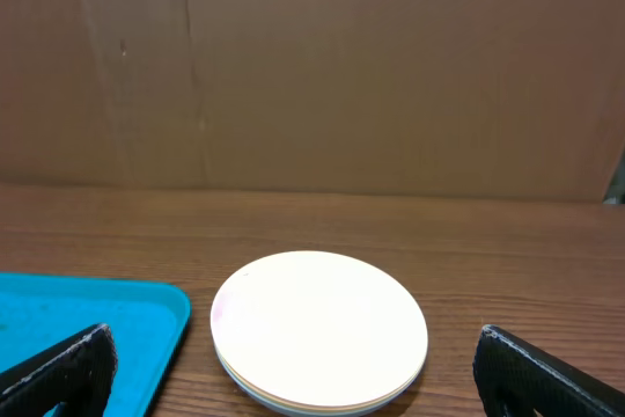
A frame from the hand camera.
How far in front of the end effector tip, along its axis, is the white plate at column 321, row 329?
17.8 centimetres
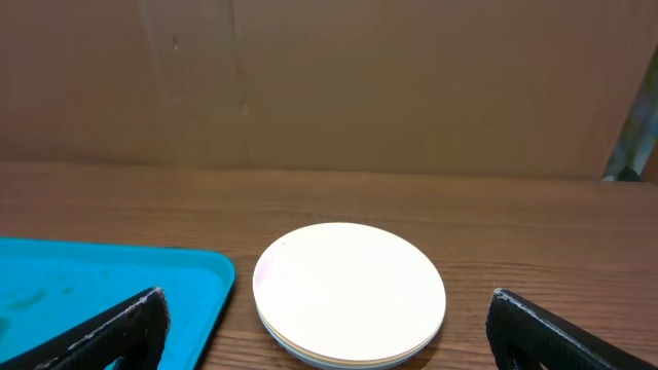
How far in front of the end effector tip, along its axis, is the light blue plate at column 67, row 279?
21.0 centimetres
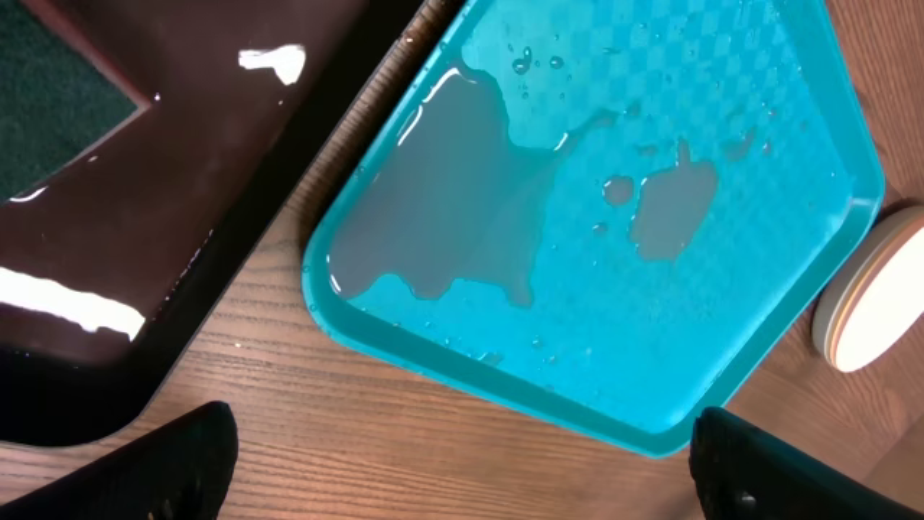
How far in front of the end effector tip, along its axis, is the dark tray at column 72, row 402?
6.8 centimetres
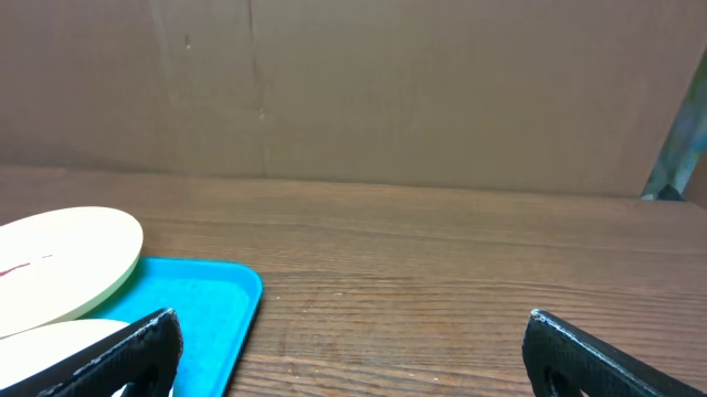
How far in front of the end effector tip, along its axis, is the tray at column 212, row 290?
22.2 centimetres
